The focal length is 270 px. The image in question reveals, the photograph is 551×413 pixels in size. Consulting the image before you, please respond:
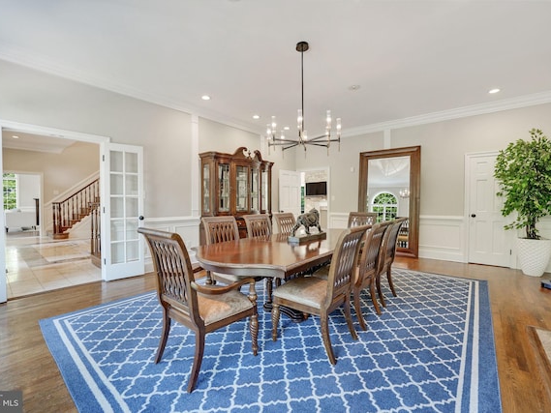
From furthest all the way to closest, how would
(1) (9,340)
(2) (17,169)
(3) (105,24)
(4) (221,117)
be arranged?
1. (2) (17,169)
2. (4) (221,117)
3. (3) (105,24)
4. (1) (9,340)

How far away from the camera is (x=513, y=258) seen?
4610 mm

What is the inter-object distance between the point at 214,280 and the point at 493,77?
4367mm

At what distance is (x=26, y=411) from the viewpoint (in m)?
1.41

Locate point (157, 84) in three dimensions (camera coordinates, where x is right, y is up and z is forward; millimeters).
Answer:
(-1676, 1724, 3748)

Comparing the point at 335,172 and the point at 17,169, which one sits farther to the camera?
the point at 17,169

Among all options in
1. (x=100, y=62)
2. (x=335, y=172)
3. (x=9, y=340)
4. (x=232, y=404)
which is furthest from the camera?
(x=335, y=172)

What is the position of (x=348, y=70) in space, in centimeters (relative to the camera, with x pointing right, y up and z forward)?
(89, 169, 339)

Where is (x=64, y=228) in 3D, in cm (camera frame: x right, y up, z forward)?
(-659, -69, 816)

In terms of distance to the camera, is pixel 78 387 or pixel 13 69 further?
pixel 13 69

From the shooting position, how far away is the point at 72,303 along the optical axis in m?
2.89

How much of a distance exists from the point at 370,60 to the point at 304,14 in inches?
45.6

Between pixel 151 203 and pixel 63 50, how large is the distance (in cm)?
213

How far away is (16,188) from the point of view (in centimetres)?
980

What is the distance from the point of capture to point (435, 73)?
351 cm

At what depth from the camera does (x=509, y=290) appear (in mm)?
3501

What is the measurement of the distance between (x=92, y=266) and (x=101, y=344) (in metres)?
3.02

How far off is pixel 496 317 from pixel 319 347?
6.20 ft

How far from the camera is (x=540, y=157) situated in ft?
12.8

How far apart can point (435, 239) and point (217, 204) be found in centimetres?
417

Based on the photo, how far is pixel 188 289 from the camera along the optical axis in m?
1.57

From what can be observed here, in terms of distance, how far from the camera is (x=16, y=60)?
2873 mm

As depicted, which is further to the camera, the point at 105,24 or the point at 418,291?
the point at 418,291
